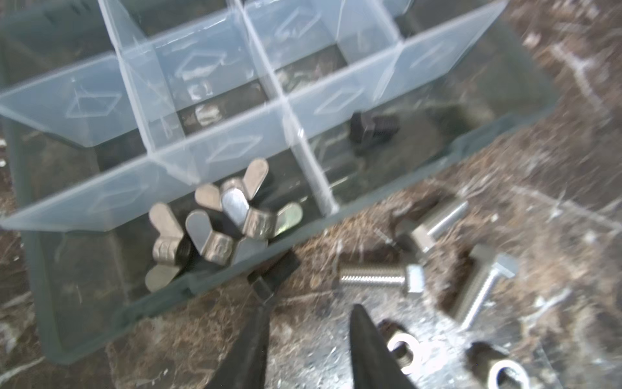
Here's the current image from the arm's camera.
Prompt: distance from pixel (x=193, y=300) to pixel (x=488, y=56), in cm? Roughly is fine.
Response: 26

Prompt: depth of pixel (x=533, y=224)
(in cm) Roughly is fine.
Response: 16

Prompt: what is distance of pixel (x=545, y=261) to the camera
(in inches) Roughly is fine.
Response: 6

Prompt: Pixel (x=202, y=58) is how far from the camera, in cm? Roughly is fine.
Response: 14

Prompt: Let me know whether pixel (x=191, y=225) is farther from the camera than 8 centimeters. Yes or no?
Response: yes

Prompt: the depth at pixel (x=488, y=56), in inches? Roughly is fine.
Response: 6

